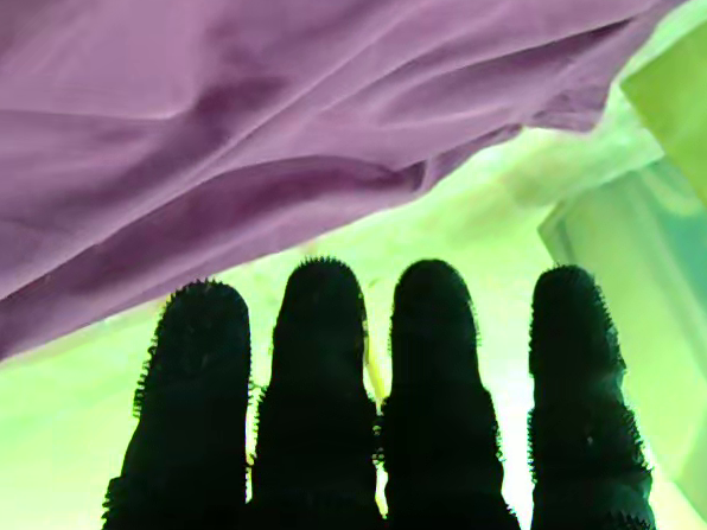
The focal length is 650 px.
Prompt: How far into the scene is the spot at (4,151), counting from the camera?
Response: Somewhere near 8.5 inches.

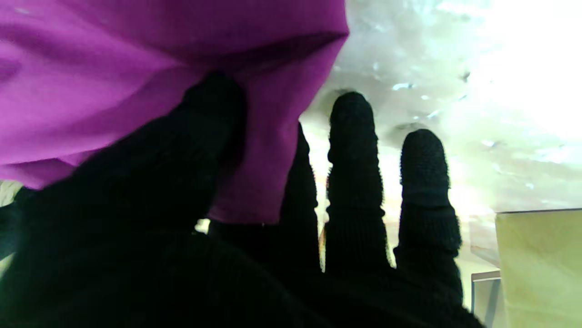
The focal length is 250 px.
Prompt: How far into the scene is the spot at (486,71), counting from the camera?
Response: Somewhere near 3.1 inches.

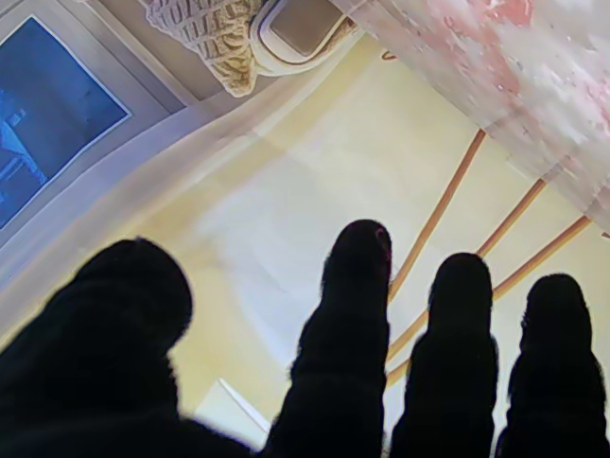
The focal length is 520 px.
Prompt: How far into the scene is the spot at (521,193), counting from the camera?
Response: Somewhere near 22.3 inches.

